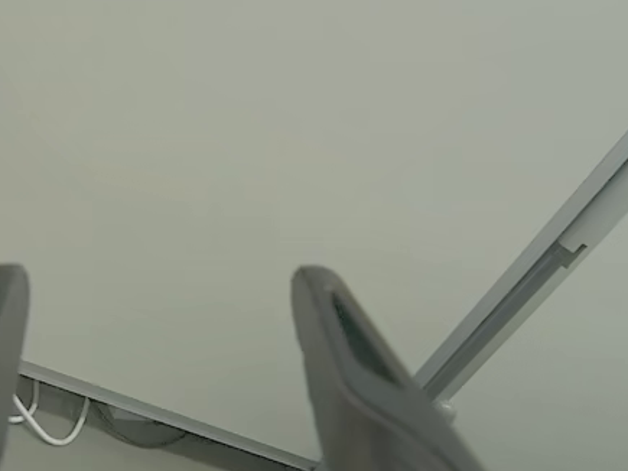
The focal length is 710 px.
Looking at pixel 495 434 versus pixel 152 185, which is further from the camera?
pixel 495 434

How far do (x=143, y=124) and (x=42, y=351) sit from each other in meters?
0.297

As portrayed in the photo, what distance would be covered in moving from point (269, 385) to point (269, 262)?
0.181 meters

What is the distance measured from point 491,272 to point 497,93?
0.224 meters

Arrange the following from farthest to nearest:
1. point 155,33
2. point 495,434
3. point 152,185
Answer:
point 495,434 → point 152,185 → point 155,33

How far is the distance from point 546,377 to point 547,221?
24.5 centimetres

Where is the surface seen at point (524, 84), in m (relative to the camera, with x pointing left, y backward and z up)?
(-0.212, -0.769, 0.154)

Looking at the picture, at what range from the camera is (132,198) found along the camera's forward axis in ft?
2.344

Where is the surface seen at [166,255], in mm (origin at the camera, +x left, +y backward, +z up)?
(160, -758, -22)

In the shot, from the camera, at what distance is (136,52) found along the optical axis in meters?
0.645

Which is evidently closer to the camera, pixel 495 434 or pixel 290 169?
pixel 290 169

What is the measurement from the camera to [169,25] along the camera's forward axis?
2.101 feet

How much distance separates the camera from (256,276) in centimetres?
80.1

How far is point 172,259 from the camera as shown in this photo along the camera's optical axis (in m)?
0.763

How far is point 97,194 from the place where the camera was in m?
0.702

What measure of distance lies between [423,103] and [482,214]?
0.162 m

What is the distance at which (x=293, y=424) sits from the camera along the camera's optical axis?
3.035ft

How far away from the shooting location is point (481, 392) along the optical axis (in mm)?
985

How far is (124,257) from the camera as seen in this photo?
74.6 cm

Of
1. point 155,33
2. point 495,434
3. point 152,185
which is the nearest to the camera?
point 155,33

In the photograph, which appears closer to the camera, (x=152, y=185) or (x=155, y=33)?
(x=155, y=33)

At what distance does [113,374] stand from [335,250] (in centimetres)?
30.2

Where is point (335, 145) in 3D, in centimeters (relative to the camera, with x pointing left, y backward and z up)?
(-2.1, -74.6, 9.3)
